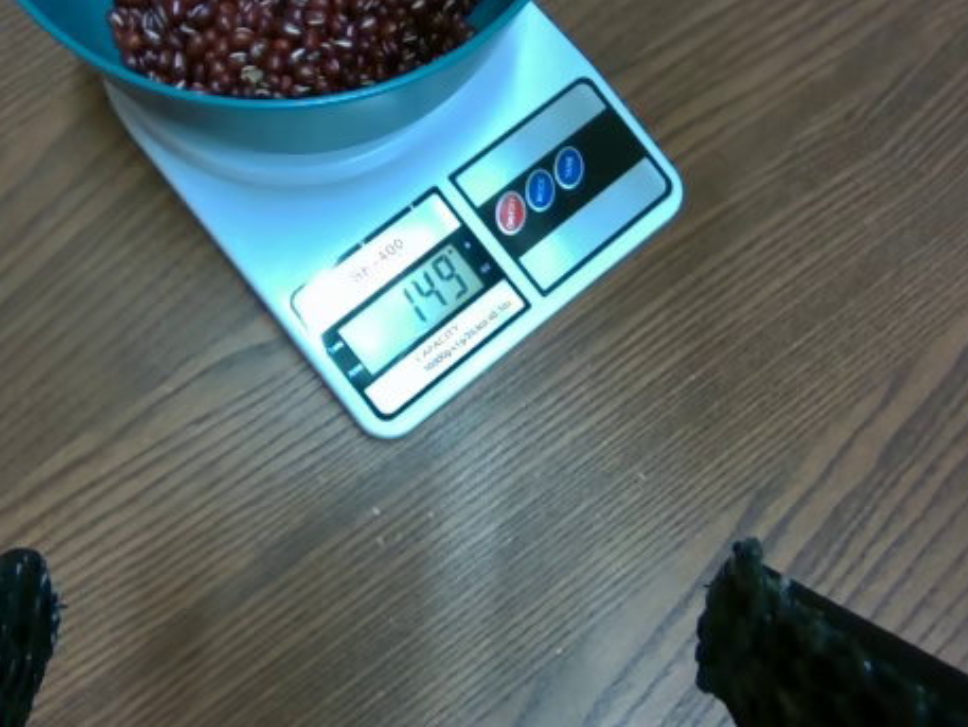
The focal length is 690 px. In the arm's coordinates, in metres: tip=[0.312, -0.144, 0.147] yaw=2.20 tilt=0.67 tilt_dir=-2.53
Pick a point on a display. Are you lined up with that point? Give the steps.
Display: pixel (416, 304)
Where the gripper would land if lowered straight down: (383, 536)
Offset right in the picture ≈ 0.010 m
Offset up in the picture ≈ 0.080 m
Picture right, in the arm's axes = (cos(yaw), sin(yaw)) = (cos(2.20), sin(2.20)) = (-0.589, 0.808)
Picture up, in the arm's axes = (-sin(yaw), cos(yaw)) = (-0.808, -0.589)
Move = offset right · picture right + offset up · picture up = 0.010 · (-0.589, 0.808) + 0.080 · (-0.808, -0.589) = (-0.071, -0.039) m
Goal = tip + move = (0.312, -0.144) + (-0.071, -0.039) = (0.241, -0.183) m
Distance to move = √((-0.071)² + (-0.039)²) = 0.081 m
Lined up (within 0.02 m)? 0.081 ≥ 0.02, so no
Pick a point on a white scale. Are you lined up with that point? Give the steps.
White scale: pixel (416, 242)
Where the gripper would land if lowered straight down: (383, 536)
Offset right in the picture ≈ 0.010 m
Offset up in the picture ≈ 0.103 m
Picture right, in the arm's axes = (cos(yaw), sin(yaw)) = (cos(2.20), sin(2.20)) = (-0.589, 0.808)
Picture up, in the arm's axes = (-sin(yaw), cos(yaw)) = (-0.808, -0.589)
Move = offset right · picture right + offset up · picture up = 0.010 · (-0.589, 0.808) + 0.103 · (-0.808, -0.589) = (-0.089, -0.053) m
Goal = tip + move = (0.312, -0.144) + (-0.089, -0.053) = (0.223, -0.197) m
Distance to move = √((-0.089)² + (-0.053)²) = 0.104 m
Lined up (within 0.02 m)? 0.104 ≥ 0.02, so no
